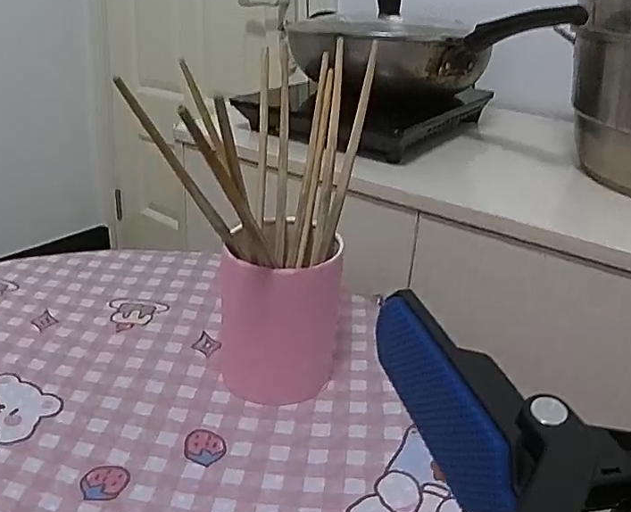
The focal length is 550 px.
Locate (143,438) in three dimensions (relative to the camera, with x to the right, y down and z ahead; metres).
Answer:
(-0.103, 0.122, 0.334)

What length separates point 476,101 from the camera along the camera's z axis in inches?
31.25

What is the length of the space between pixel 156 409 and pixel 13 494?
0.12 m

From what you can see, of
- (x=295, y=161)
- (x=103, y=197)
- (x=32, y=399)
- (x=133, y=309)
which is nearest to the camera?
(x=32, y=399)

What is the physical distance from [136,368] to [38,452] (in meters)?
0.11

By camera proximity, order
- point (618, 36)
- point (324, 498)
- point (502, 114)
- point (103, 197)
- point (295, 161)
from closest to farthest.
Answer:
point (324, 498) → point (618, 36) → point (295, 161) → point (502, 114) → point (103, 197)

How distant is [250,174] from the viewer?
2.309ft

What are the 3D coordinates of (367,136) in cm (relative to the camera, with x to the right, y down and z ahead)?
(6.3, -13.7, 64.0)

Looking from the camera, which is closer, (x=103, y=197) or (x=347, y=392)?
(x=347, y=392)

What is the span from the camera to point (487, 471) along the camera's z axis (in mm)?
85

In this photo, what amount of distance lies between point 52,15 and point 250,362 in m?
1.63

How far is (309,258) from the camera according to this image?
0.38 m

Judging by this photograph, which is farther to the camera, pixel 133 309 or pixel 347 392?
pixel 133 309

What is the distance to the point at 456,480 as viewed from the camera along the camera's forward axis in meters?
0.09

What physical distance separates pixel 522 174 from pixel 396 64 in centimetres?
21.1

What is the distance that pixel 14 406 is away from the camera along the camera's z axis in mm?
337

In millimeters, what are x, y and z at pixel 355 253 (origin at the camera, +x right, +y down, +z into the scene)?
(47, -2, 645)

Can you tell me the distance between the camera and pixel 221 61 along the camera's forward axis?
4.402 ft

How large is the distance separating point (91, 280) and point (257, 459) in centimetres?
27.2

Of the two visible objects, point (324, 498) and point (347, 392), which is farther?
point (347, 392)

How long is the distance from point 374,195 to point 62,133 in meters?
1.47

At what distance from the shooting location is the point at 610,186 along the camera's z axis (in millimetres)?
587

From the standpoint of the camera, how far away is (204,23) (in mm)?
1327
